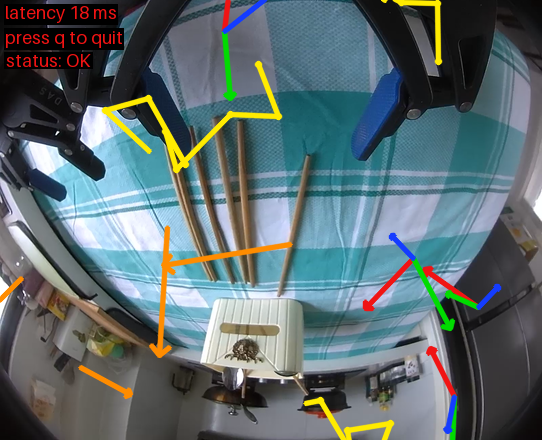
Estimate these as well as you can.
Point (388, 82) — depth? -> That's 2.5 inches.
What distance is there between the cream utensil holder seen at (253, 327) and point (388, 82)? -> Just about 13.3 inches.
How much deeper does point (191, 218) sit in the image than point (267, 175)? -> I'd say 1.4 inches.
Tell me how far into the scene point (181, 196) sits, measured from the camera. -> Close to 8.2 inches.
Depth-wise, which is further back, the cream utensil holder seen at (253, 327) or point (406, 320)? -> Probably point (406, 320).
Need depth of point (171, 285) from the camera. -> Roughly 13.5 inches.
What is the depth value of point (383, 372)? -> Point (383, 372) sits about 27.3 inches away.
